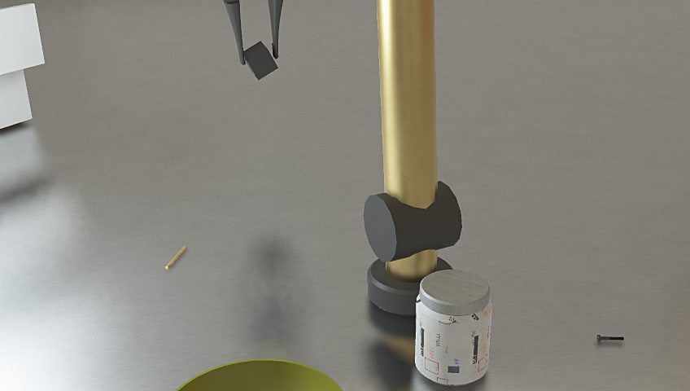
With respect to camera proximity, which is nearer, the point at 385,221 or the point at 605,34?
the point at 385,221

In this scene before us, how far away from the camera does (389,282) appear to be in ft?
3.125

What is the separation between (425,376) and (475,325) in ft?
0.297

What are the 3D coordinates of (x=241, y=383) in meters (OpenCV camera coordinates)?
(-0.104, 0.187, 0.788)

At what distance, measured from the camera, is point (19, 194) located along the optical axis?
1.308m

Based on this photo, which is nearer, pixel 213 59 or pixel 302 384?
pixel 302 384

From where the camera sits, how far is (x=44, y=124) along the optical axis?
1.644 metres

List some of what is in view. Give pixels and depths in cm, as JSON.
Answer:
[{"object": "jar", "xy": [453, 327], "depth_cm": 78.8}]

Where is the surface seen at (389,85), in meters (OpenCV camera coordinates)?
(0.049, -0.121, 0.876)

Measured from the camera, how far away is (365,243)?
1.122 metres

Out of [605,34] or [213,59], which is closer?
[213,59]

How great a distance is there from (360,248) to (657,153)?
0.647m

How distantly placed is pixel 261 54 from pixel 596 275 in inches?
25.34

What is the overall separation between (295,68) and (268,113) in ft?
1.248

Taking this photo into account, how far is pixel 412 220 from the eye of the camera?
2.975 ft

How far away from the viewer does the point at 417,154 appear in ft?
2.929

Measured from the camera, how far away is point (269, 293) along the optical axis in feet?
3.284

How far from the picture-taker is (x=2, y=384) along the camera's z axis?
838 millimetres
